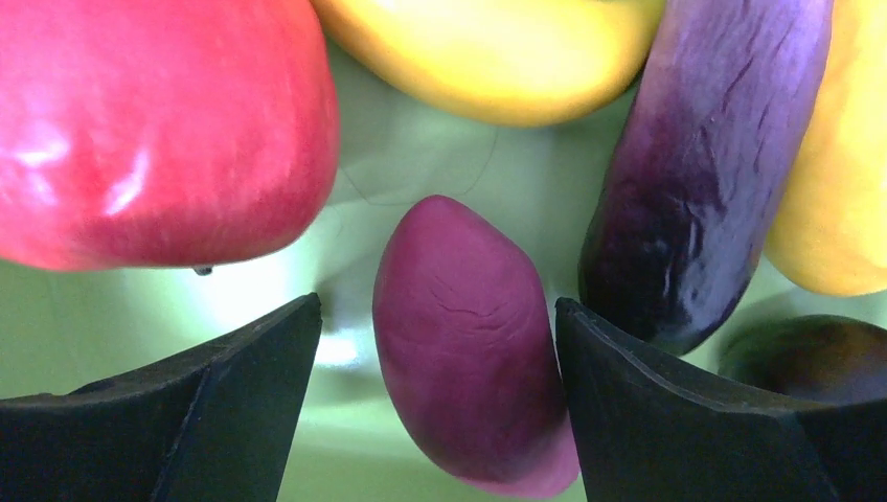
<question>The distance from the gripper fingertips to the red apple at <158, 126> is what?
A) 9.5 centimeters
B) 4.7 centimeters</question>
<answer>A</answer>
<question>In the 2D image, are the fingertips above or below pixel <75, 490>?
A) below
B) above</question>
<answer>B</answer>
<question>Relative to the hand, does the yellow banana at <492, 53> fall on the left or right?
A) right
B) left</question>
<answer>A</answer>
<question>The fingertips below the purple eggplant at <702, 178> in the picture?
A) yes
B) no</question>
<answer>A</answer>
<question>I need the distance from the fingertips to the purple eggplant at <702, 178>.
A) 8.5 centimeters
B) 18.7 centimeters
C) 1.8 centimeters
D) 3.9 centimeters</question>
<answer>A</answer>
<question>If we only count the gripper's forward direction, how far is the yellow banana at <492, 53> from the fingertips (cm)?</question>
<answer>1.9 centimeters</answer>
